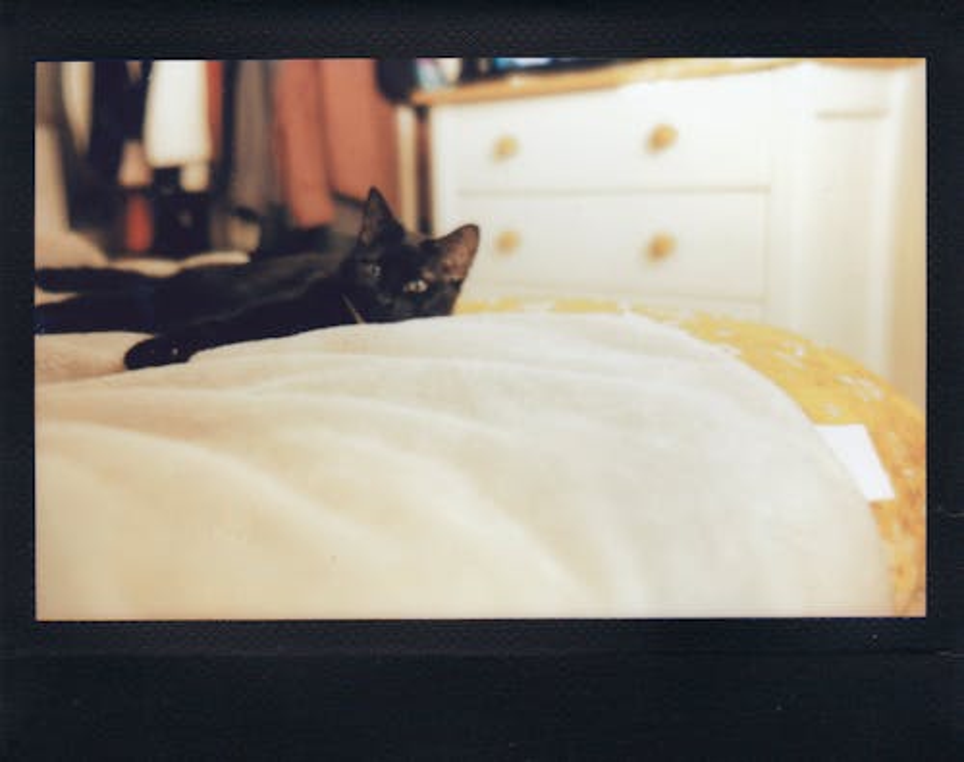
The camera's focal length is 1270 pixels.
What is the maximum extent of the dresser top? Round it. 3 ft
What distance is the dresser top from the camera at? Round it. 7 ft
